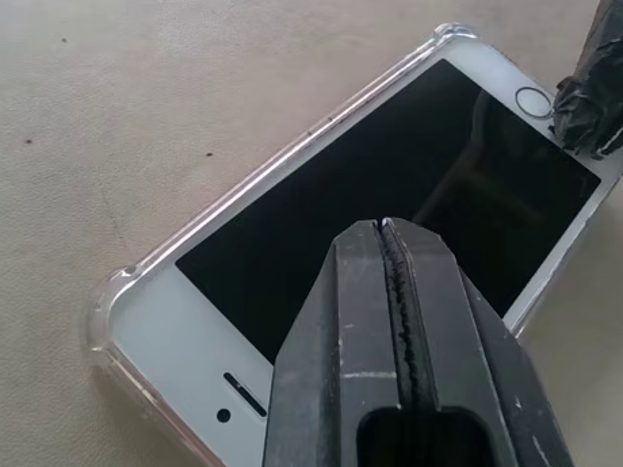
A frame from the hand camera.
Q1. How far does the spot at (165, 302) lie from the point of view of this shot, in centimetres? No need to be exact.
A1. 10 centimetres

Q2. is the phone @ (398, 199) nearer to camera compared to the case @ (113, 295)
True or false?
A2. False

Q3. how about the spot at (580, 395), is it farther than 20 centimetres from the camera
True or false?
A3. False

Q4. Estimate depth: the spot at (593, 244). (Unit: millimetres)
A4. 140 millimetres

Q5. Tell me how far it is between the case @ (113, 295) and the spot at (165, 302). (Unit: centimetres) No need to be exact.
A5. 1 centimetre

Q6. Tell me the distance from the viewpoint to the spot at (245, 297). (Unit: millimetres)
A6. 105 millimetres

